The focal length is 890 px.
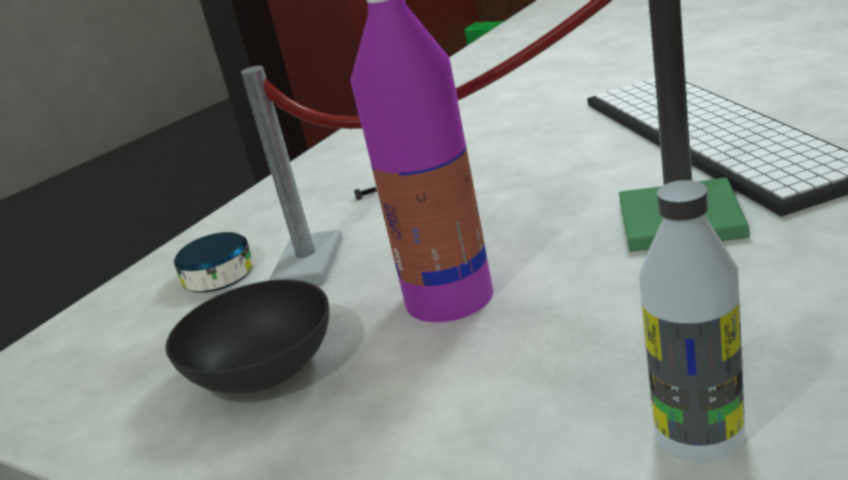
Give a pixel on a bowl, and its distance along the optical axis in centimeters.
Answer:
(250, 336), 86.1 centimeters

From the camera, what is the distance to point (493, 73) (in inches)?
33.92

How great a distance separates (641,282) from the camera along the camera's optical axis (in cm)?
57.6

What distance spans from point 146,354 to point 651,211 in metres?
0.532

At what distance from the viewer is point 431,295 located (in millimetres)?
822

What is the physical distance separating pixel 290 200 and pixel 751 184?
48.4 centimetres

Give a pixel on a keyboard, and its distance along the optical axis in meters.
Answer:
(740,147), 1.004 meters

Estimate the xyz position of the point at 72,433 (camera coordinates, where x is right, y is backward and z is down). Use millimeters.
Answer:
(-313, -791, 172)

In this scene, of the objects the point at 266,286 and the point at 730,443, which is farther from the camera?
the point at 266,286

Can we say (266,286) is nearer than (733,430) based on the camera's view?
No

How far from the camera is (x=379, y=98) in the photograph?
2.423 ft

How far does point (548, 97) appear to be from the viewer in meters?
1.329

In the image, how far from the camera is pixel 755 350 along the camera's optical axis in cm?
70.6

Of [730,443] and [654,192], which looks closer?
[730,443]

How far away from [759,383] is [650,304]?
0.160 m

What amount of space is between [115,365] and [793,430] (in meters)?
0.621

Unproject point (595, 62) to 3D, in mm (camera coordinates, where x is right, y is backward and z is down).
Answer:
(276, -1433, -286)

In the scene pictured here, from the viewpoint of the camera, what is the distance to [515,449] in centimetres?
65.9

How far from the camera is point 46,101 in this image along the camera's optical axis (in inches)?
153.94
